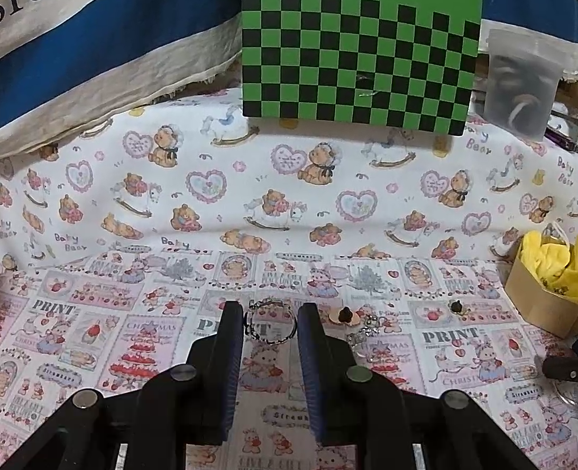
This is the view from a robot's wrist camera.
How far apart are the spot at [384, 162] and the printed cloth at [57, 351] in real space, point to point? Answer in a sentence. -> The Euclidean distance from the spot at [384, 162] to the printed cloth at [57, 351] measures 31.1 cm.
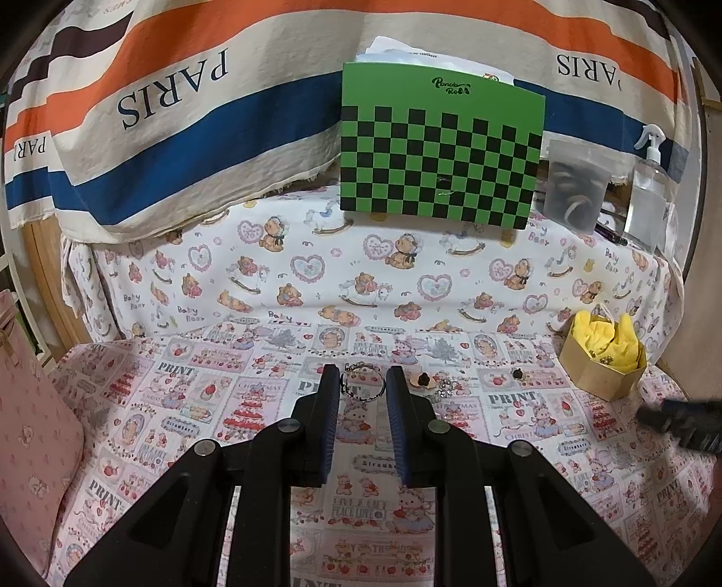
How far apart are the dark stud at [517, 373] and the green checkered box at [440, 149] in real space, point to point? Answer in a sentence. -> The Euclidean distance from the dark stud at [517, 373] to the green checkered box at [440, 149] measures 23.0 cm.
